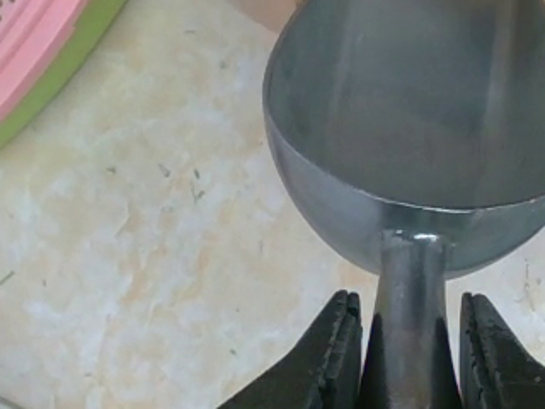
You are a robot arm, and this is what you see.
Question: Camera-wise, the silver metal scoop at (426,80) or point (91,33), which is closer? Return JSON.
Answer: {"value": "silver metal scoop at (426,80)"}

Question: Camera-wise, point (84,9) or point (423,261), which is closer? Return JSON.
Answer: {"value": "point (423,261)"}

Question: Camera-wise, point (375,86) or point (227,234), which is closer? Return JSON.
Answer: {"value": "point (375,86)"}

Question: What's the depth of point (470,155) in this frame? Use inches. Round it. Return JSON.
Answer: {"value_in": 6}

